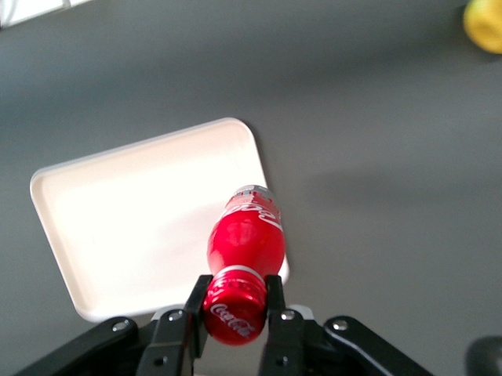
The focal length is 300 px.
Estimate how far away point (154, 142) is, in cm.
45.0
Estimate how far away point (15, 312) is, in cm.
53.4
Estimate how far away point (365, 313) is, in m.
0.475
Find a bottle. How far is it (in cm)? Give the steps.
Pixel: (246, 246)
Opposite edges: (208, 261), (279, 268)
Span in pixels = sqrt((279 - 208)**2 + (268 - 261)**2) = 71 px
Physical span ~ 4.0 cm
Depth = focal length * physical span / span in pixels = 300 * 4.0 / 71 = 16.9 cm
